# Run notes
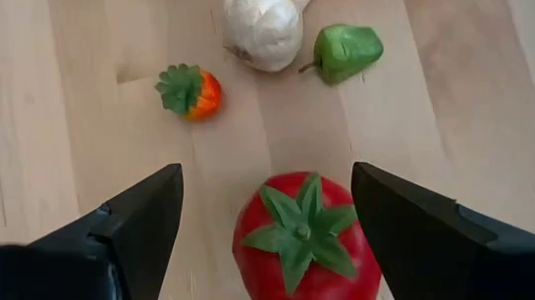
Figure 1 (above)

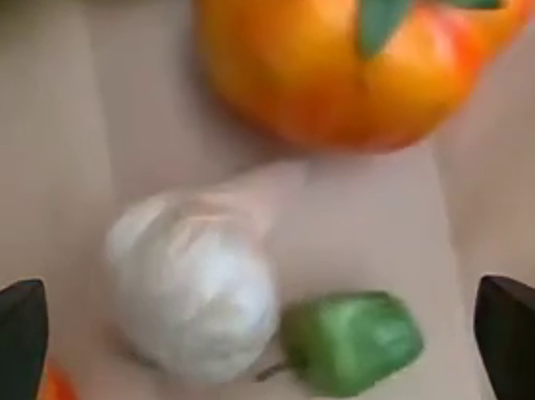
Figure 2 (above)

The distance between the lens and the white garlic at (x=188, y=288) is 5 inches.
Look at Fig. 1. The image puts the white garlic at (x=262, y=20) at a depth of 6 inches.
